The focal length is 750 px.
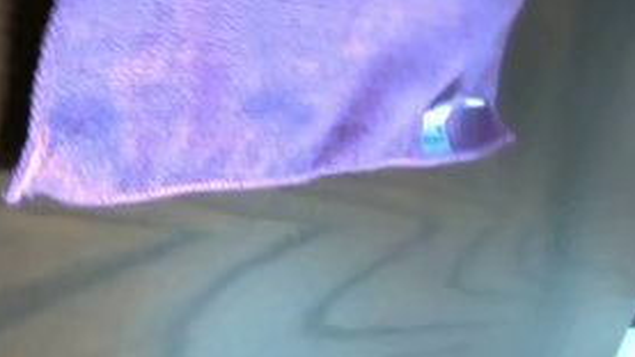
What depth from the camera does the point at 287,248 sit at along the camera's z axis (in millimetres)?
317

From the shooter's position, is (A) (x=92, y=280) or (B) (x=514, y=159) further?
(B) (x=514, y=159)

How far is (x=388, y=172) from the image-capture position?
14.33 inches

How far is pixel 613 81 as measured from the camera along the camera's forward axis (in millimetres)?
589

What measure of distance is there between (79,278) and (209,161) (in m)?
0.060

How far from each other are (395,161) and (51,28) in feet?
0.630

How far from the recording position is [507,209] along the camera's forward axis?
0.505 meters

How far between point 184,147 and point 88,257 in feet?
0.157

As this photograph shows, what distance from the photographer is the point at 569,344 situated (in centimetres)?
76.6

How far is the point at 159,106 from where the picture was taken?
0.228 metres

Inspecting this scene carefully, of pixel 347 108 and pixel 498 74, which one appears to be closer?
pixel 347 108

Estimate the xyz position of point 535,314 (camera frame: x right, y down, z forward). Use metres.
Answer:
(0.172, 0.112, 0.640)

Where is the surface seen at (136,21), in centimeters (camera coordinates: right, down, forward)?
(-5.2, -4.5, 21.1)

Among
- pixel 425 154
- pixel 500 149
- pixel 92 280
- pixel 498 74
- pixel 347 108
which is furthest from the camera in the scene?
pixel 500 149

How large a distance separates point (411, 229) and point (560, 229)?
245 mm

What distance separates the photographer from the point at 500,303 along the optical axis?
0.562 m

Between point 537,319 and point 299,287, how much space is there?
37.4 centimetres

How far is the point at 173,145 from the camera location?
238mm

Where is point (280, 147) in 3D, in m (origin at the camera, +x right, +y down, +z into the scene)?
(-0.015, -0.011, 0.284)

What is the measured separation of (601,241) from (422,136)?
1.409 feet

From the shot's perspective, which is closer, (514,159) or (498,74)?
(498,74)

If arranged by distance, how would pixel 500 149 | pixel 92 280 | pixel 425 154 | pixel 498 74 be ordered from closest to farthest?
pixel 92 280 → pixel 425 154 → pixel 498 74 → pixel 500 149

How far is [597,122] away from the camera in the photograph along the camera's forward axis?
592mm
